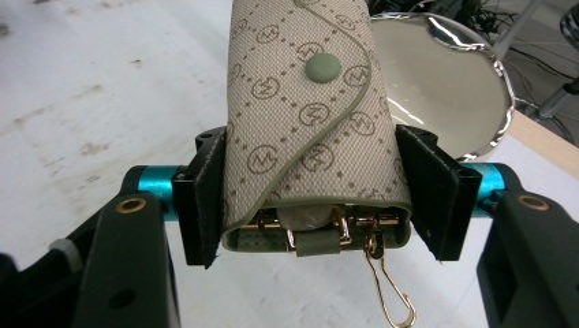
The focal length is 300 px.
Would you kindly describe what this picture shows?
A gripper with black jaws holds a beige monogrammed key pouch with green trim above a pale surface, with a round, shiny-rimmed dish behind it.
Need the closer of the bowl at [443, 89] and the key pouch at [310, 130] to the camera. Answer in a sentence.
That's the key pouch.
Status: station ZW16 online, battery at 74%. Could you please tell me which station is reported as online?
ZW16
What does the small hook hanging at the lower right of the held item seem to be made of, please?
Gold-coloured metal
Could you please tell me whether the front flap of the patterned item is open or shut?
Shut
